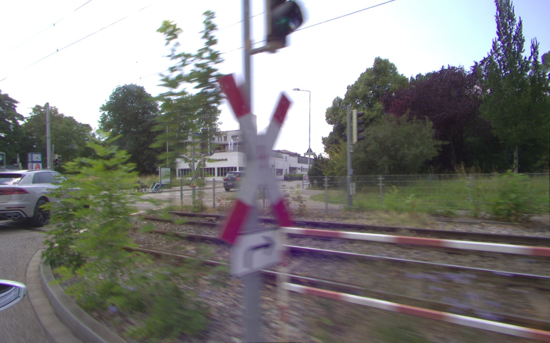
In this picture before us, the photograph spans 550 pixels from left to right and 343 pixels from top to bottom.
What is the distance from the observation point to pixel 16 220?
8.04 metres

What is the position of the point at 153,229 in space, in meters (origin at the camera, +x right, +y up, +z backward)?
(-3.36, -1.40, -7.76)

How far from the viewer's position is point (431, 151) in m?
13.4

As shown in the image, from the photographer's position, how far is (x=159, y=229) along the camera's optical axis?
7.89m

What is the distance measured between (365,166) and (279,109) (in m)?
14.0

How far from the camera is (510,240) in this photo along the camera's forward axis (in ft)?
20.1

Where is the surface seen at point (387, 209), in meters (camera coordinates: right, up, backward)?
(3.60, -1.02, -9.06)

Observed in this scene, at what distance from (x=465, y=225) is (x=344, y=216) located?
329 centimetres

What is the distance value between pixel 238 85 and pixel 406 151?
1304cm

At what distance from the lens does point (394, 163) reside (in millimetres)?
14865

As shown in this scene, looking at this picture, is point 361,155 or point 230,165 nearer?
point 361,155

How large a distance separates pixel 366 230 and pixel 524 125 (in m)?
12.6

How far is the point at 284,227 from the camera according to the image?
28.0 ft

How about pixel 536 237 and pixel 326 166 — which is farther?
pixel 326 166

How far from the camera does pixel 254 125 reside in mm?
2095

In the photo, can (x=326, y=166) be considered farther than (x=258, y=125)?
Yes

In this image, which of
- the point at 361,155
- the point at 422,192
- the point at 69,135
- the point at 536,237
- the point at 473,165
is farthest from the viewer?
the point at 69,135

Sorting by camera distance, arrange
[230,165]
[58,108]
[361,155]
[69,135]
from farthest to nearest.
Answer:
[58,108]
[69,135]
[230,165]
[361,155]

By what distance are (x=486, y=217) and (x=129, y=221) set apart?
9.05 metres

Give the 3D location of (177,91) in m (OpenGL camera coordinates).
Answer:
(-0.92, 0.78, -2.67)

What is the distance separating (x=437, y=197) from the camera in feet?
39.1

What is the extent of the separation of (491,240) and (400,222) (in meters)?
2.18

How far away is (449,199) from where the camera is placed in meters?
10.8
